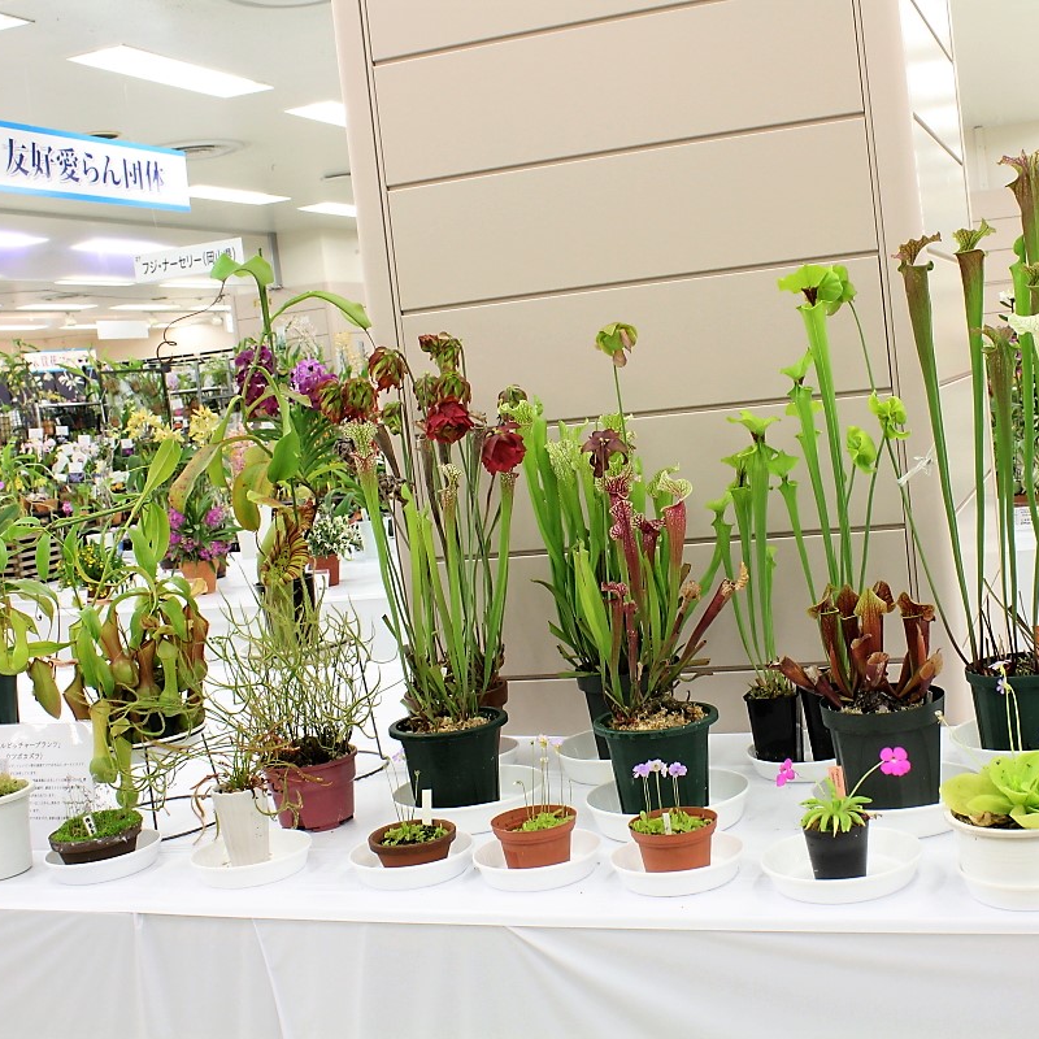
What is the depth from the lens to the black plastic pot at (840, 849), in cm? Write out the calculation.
Edge pixels: (806, 846), (867, 846)
True size parallel to the image plane ≈ 6.4 cm
Size in pixels = 867 - 806 = 61 px
Focal length ≈ 1220 px
Depth = focal length × true size / size in pixels = 1220 × 6.4 / 61 = 128.0 cm
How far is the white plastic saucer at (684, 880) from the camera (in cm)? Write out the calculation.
Edge pixels: (611, 866), (742, 851)
True size parallel to the image plane ≈ 14.2 cm
Size in pixels = √((742 - 611)² + (866 - 851)²) = 132 px
Depth = focal length × true size / size in pixels = 1220 × 14.2 / 132 = 131.2 cm
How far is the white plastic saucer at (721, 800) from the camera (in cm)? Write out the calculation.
Edge pixels: (586, 806), (749, 786)
True size parallel to the image plane ≈ 21.1 cm
Size in pixels = √((749 - 586)² + (806 - 786)²) = 164 px
Depth = focal length × true size / size in pixels = 1220 × 21.1 / 164 = 157.0 cm
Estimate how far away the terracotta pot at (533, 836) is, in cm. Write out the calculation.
Edge pixels: (491, 827), (575, 827)
True size parallel to the image plane ≈ 9.4 cm
Size in pixels = 575 - 491 = 84 px
Depth = focal length × true size / size in pixels = 1220 × 9.4 / 84 = 136.5 cm
